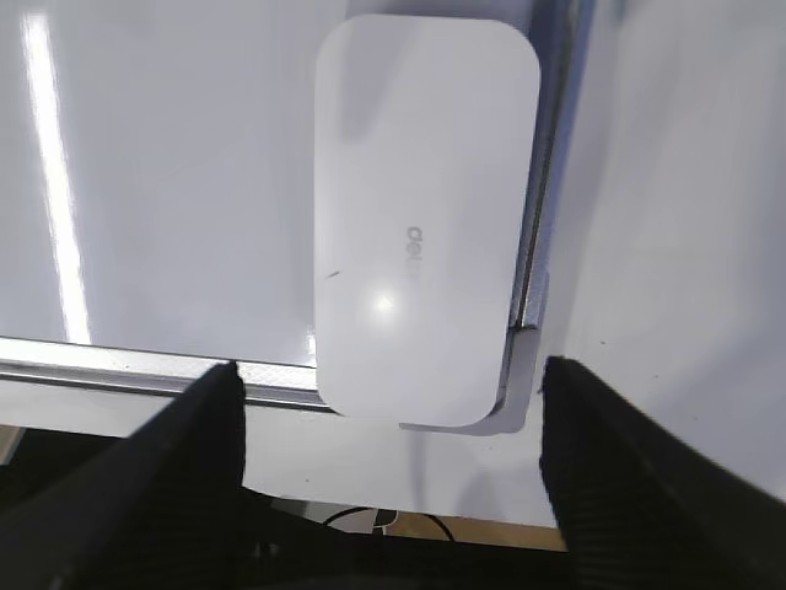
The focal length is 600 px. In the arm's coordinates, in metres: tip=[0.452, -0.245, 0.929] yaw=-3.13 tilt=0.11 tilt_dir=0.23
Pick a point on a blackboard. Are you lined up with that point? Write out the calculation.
Blackboard: pixel (160, 172)
Spot straight below the gripper: (410, 255)
Offset right in the image ≈ -0.093 m
Offset up in the image ≈ 0.013 m
Image right, in the arm's axes = (cos(yaw), sin(yaw)) = (cos(-3.13), sin(-3.13)) = (-1.000, -0.012)
Image up, in the arm's axes = (-sin(yaw), cos(yaw)) = (0.012, -1.000)
Move = offset right · image right + offset up · image up = -0.093 · (-1.000, -0.012) + 0.013 · (0.012, -1.000) = (0.093, -0.012) m
Goal = tip + move = (0.452, -0.245) + (0.093, -0.012) = (0.545, -0.257) m
Length of the move = √(0.093² + (-0.012)²) = 0.094 m
Lined up (within 0.02 m)? 0.094 ≥ 0.02, so no
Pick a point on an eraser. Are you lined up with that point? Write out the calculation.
Eraser: pixel (421, 209)
Spot straight below the gripper: (410, 255)
Offset right in the image ≈ 0.003 m
Offset up in the image ≈ 0.014 m
Image right, in the arm's axes = (cos(yaw), sin(yaw)) = (cos(-3.13), sin(-3.13)) = (-1.000, -0.012)
Image up, in the arm's axes = (-sin(yaw), cos(yaw)) = (0.012, -1.000)
Move = offset right · image right + offset up · image up = 0.003 · (-1.000, -0.012) + 0.014 · (0.012, -1.000) = (-0.003, -0.014) m
Goal = tip + move = (0.452, -0.245) + (-0.003, -0.014) = (0.449, -0.259) m
Length of the move = √((-0.003)² + (-0.014)²) = 0.014 m
Lined up (within 0.02 m)? 0.014 < 0.02, so yes
